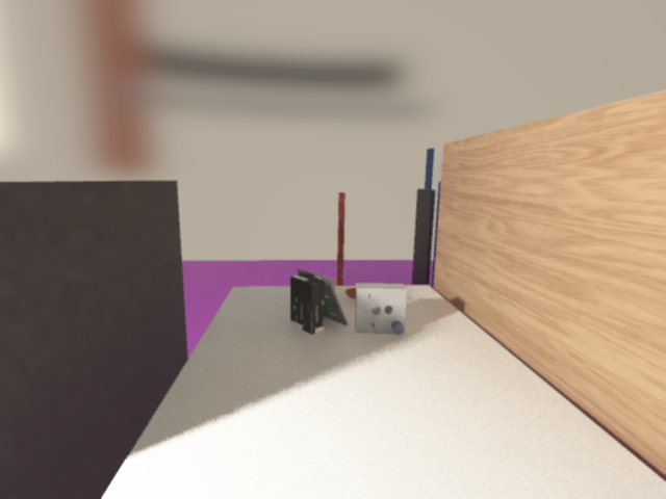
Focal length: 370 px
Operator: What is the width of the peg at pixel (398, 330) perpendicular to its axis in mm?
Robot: 30
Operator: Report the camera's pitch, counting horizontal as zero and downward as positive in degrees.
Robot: 11
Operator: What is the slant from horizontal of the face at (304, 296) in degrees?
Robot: 90
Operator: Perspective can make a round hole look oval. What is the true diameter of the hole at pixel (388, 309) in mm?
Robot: 26
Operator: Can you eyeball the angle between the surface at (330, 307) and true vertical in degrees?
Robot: 27
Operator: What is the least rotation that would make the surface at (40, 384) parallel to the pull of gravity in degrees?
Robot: 0
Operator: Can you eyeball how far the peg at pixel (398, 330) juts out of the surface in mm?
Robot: 32
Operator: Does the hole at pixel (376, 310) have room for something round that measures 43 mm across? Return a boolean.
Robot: False
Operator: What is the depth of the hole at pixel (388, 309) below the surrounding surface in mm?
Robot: 32
